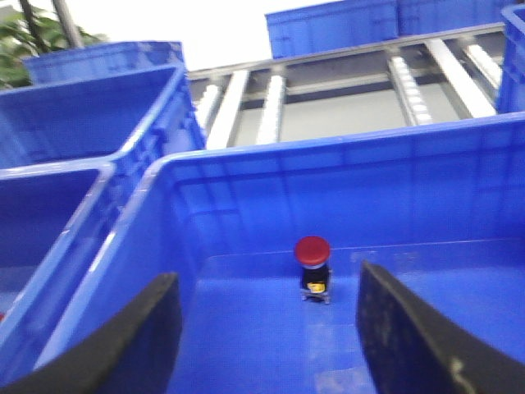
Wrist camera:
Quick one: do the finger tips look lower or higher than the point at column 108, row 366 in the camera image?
higher
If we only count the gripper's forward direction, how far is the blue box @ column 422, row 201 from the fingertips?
32.4 cm
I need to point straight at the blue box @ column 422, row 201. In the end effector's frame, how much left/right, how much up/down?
17.6 cm to the right, then 10.3 cm down
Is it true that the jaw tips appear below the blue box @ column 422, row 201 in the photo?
yes
